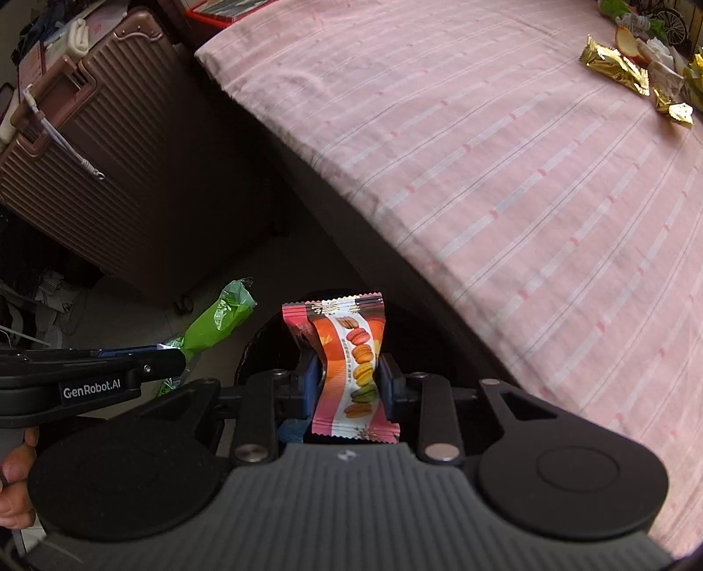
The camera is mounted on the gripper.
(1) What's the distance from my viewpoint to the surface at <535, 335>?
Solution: It's roughly 141 mm from the lens.
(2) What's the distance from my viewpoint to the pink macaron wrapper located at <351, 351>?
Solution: It's roughly 138 mm from the lens.
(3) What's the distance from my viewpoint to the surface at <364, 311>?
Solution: It's roughly 151 mm from the lens.
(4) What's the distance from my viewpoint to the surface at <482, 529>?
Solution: It's roughly 36 mm from the lens.
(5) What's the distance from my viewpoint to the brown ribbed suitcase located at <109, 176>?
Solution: It's roughly 506 mm from the lens.
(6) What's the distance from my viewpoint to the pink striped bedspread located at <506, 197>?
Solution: It's roughly 169 mm from the lens.
